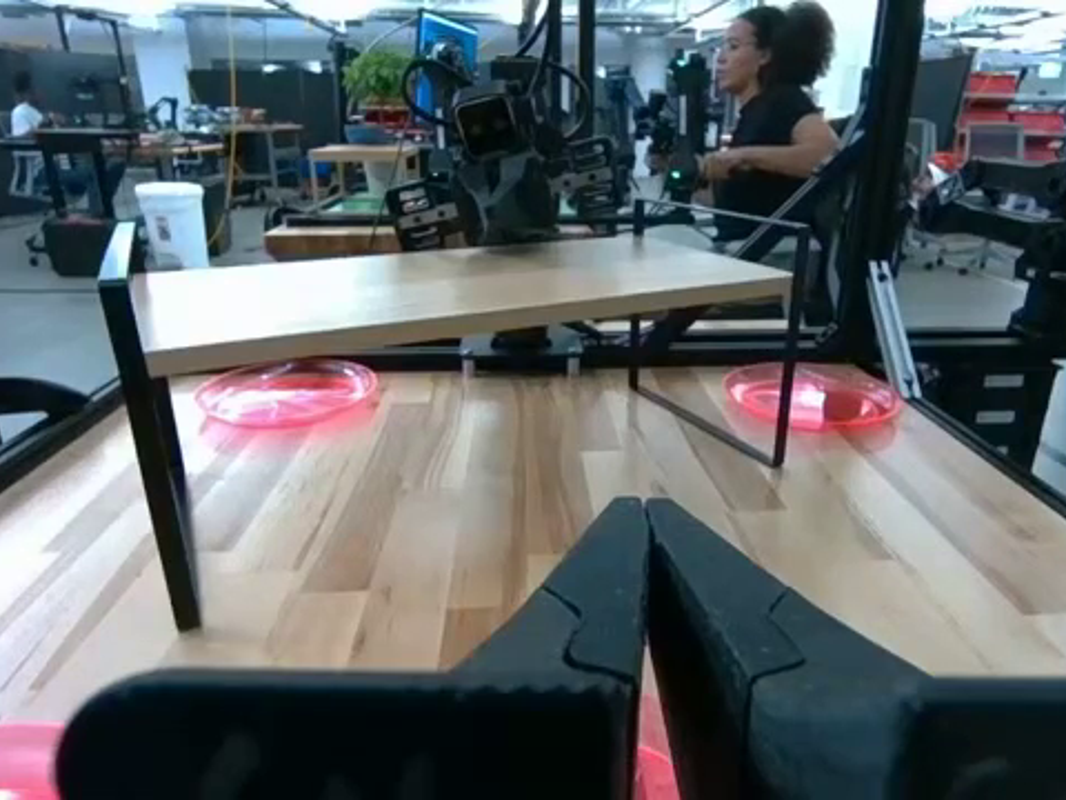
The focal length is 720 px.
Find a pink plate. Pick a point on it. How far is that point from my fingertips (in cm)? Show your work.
Where the fingertips would meet: pixel (651, 531), depth ≈ 11.0 cm
Pink plate: pixel (292, 392), depth ≈ 67.8 cm
Forward = object depth − fingertip depth = 67.8 − 11.0 = 56.8 cm
Right of the fingertips ≈ -28.7 cm
Down from the fingertips ≈ -3.1 cm
Total distance = √(forward² + right² + down²) = √(56.8² + (-28.7)² + (-3.1)²) = 63.7 cm
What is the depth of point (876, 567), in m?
0.424
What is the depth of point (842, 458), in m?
0.563
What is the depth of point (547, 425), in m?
0.619
